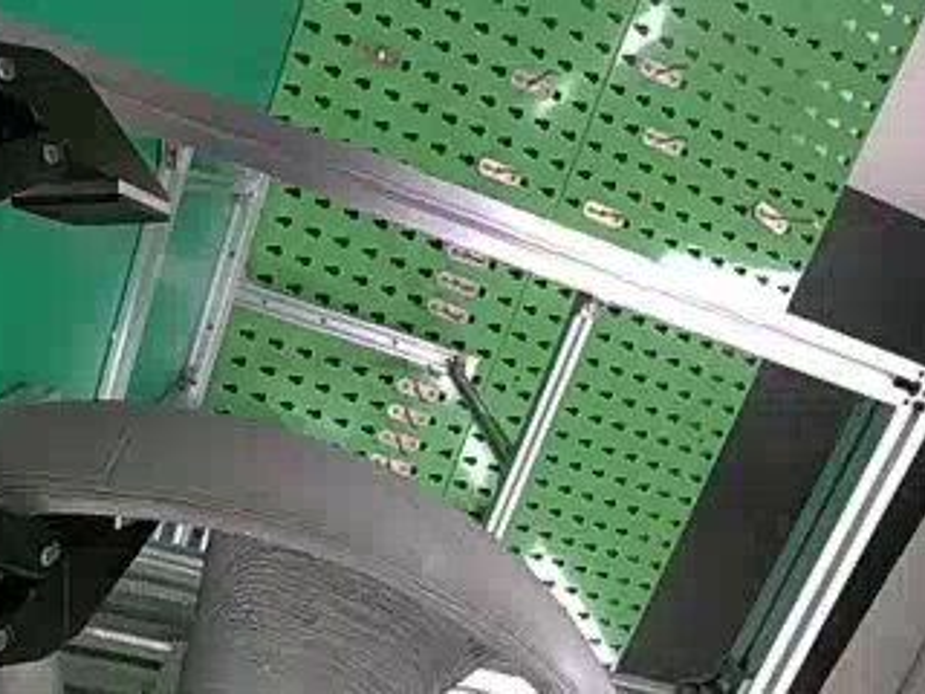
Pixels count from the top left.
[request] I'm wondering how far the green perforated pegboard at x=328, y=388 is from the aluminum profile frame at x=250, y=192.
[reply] 354 mm
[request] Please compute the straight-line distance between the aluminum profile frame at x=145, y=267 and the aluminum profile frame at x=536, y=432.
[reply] 427 mm
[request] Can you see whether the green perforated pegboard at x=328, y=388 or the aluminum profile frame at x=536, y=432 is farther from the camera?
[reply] the green perforated pegboard
